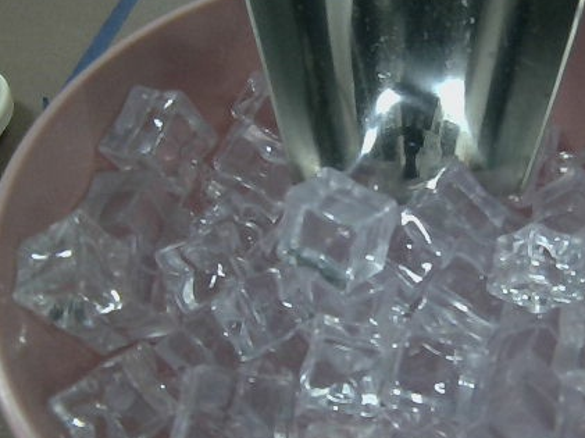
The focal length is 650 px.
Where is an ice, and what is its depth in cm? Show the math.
Pixel: (338, 223)
Edge pixels: (286, 203), (385, 251)
Span in the image = √((385 - 286)² + (251 - 203)²) = 110 px
Real span ≈ 3.1 cm
Distance from the camera = focal length · real span / span in the image = 650 · 3.1 / 110 = 18.3 cm
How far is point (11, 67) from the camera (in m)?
0.33
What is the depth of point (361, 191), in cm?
18.8
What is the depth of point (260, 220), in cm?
19.5
